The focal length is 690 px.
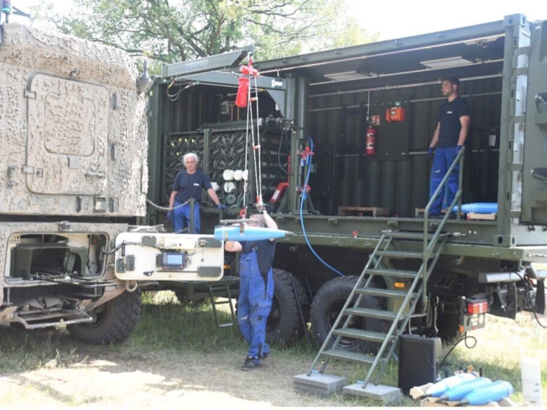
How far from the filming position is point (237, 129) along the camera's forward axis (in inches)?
369

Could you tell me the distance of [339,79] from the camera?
972 cm

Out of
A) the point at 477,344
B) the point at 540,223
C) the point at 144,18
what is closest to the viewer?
the point at 540,223

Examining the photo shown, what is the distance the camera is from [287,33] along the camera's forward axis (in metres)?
20.1

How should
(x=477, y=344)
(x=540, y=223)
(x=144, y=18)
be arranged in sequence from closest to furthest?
1. (x=540, y=223)
2. (x=477, y=344)
3. (x=144, y=18)

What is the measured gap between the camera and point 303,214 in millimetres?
8647

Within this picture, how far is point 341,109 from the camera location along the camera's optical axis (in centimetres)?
1078

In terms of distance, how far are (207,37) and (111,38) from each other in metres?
2.73

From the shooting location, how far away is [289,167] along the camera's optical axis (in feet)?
29.3

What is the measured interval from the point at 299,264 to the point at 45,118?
379 centimetres

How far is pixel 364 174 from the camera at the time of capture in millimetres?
10629

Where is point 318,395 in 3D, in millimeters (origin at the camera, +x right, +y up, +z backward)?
(406, -1708, -6166)

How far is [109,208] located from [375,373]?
3223 millimetres

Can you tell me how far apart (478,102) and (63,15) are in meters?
13.8

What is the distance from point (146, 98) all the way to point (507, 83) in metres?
3.95

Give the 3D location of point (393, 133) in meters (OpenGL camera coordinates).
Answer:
(1.79, 1.07, -10.32)

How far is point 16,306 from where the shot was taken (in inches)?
257

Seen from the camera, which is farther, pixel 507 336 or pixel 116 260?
pixel 507 336

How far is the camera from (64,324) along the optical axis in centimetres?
661

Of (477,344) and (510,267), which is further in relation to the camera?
(477,344)

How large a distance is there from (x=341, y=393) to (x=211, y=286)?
3.12 meters

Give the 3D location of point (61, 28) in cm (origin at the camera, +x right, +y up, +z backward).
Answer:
(-599, 500, -1944)

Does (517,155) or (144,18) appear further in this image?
(144,18)
